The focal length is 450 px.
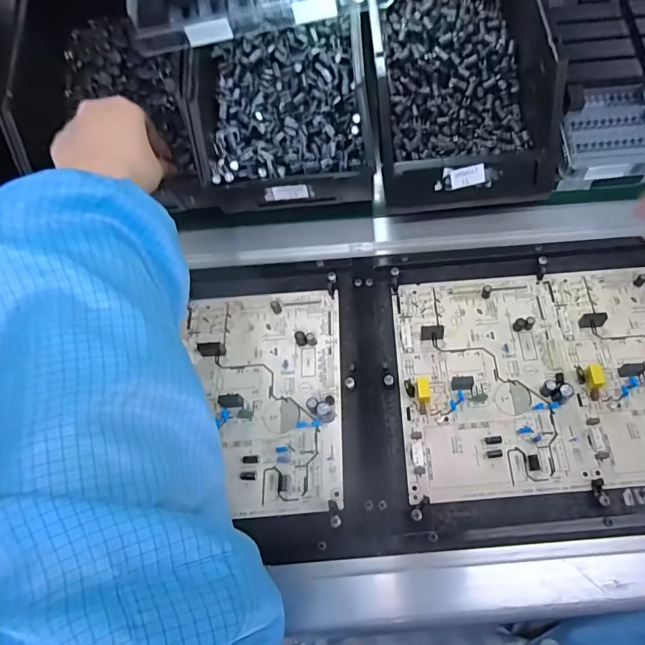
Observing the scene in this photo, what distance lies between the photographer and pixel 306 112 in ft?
1.451

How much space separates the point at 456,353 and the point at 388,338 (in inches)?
2.47

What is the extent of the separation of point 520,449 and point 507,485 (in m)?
0.031

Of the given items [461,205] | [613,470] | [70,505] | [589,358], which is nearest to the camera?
[70,505]

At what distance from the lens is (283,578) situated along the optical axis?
32.5 centimetres

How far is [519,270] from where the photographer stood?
1.345 ft

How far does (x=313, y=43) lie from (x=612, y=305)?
36.5 centimetres

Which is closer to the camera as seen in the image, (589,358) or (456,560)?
(456,560)

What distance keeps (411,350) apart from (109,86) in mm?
388

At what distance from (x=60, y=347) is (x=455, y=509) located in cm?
27.4

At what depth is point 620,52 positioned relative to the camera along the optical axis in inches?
15.36

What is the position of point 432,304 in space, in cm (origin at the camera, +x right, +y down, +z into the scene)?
(10.6, -1.6, 41.3)

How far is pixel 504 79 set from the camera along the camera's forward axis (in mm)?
434

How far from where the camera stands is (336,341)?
411 millimetres

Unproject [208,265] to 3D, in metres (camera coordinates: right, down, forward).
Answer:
(-0.106, -0.053, 0.469)

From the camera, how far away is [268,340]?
425 millimetres

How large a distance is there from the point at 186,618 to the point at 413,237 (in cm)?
36.5

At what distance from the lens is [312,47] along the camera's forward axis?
1.440 ft

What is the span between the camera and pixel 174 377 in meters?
0.273

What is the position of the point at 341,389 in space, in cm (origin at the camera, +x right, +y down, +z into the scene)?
(1.9, 5.9, 38.9)

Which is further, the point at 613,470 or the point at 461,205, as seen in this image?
the point at 461,205

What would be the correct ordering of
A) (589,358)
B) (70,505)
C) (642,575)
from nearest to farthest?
1. (70,505)
2. (642,575)
3. (589,358)

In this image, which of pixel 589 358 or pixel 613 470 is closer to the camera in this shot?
pixel 613 470
